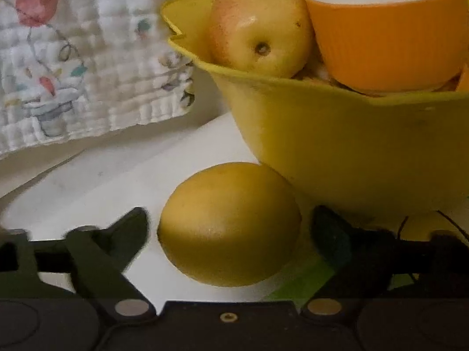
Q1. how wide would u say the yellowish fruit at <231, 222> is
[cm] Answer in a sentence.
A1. Width-wise, the yellowish fruit at <231, 222> comes in at 6.0 cm.

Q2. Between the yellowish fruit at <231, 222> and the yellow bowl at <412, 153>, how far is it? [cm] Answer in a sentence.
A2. The vector from the yellow bowl at <412, 153> to the yellowish fruit at <231, 222> has a length of 7.1 cm.

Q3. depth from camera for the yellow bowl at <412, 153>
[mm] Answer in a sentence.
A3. The yellow bowl at <412, 153> sits 92 mm from the camera.

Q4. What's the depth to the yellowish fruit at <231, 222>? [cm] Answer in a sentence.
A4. From the lens, the yellowish fruit at <231, 222> is about 12.3 cm away.

